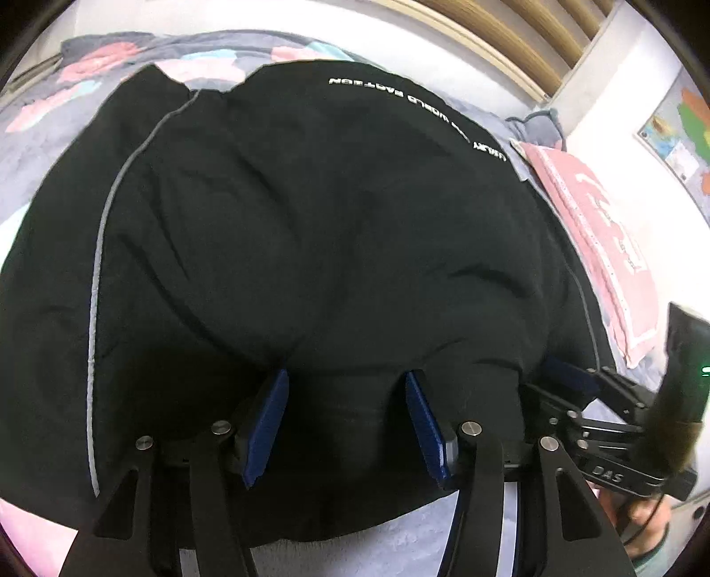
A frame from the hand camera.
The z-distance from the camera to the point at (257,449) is 0.072 metres.
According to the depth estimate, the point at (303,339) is 0.114 metres from the camera.
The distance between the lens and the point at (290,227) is 0.122 metres.
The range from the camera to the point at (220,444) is 0.067 metres.
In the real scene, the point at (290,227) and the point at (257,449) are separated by 0.094 metres, point to point.
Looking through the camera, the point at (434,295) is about 0.134 metres away.
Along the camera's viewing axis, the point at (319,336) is 0.115 metres out.
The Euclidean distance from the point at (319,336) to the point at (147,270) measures 0.092 metres.
